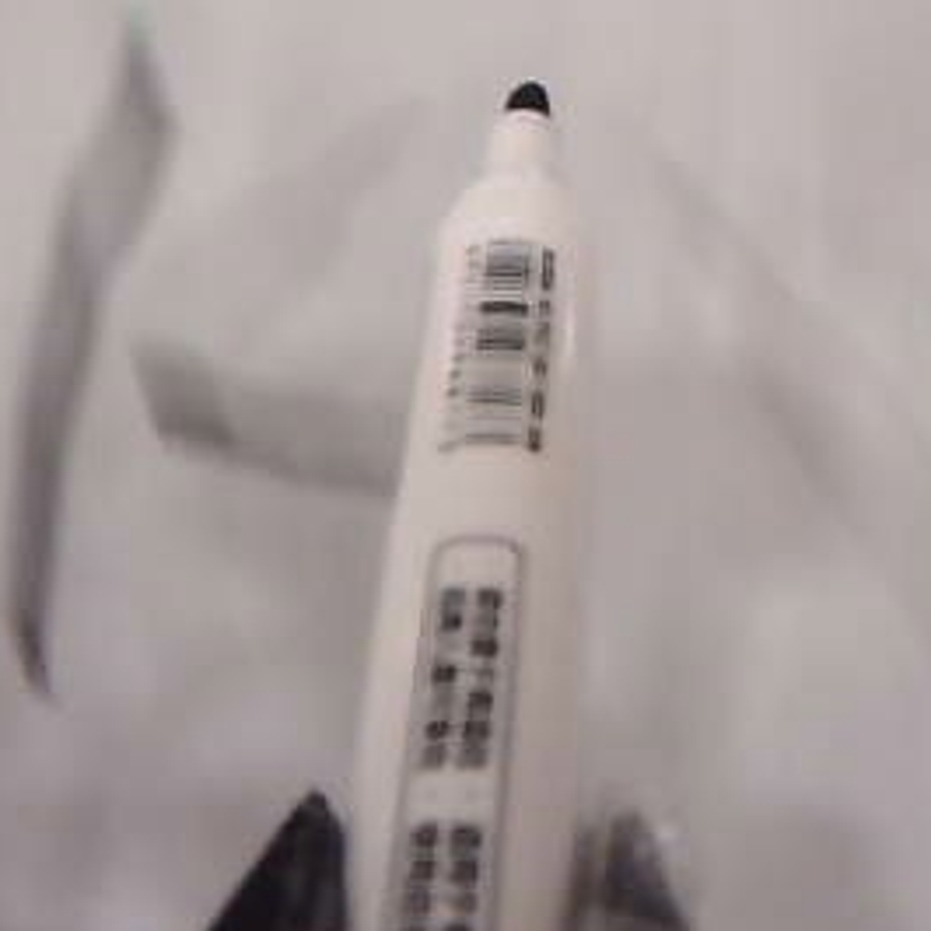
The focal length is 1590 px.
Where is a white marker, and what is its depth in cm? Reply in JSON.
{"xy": [463, 785], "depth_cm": 9.4}
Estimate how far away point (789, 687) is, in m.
0.21
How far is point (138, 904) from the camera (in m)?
0.23
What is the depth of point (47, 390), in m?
0.20
